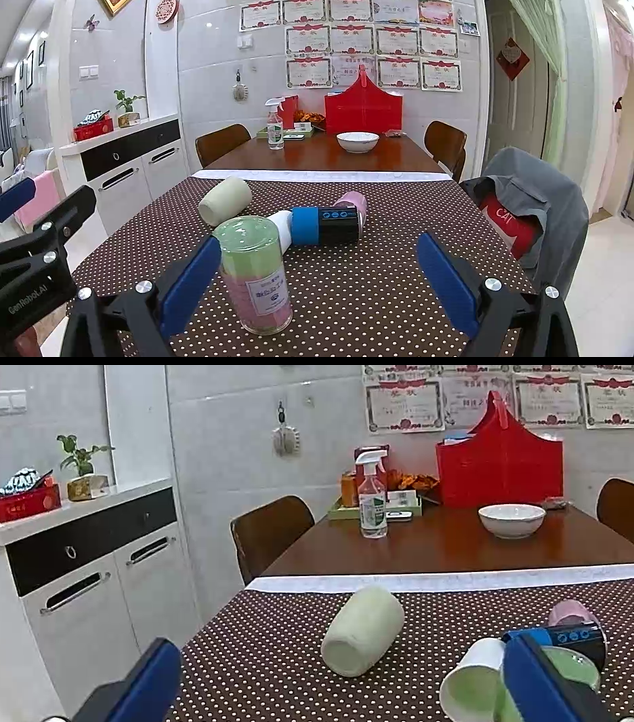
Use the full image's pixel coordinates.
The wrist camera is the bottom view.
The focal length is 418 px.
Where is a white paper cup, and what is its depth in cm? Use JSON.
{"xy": [472, 686], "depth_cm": 37.3}
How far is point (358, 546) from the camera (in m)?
1.009
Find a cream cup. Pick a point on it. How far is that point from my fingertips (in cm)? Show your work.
Where the fingertips would meet: pixel (339, 634), depth ≈ 13.1 cm
Cream cup: pixel (364, 632), depth ≈ 46.5 cm
Ahead = object depth - fingertip depth = 46.5 - 13.1 = 33.4 cm
Right of the fingertips ≈ 2.8 cm
Down from the fingertips ≈ 8.7 cm
Straight-line distance = √(ahead² + right² + down²) = √(33.4² + 2.8² + 8.7²) = 34.6 cm
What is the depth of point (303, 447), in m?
1.580
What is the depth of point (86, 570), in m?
1.170
